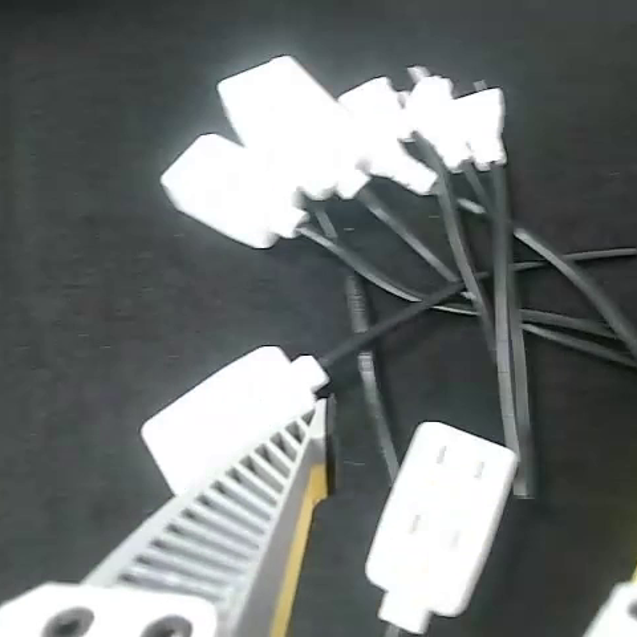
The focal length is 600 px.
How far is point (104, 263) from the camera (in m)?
0.247
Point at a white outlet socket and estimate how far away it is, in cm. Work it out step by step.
Location: (439, 531)
Edges: (382, 510), (490, 551)
Size in pixels = sqrt((490 - 382)^2 + (551 - 510)^2) = 116 px
True size: about 3.2 cm
Depth = focal length * true size / size in pixels = 600 * 3.2 / 116 = 16.6 cm
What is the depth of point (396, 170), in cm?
25.1
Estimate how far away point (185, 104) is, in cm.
28.5
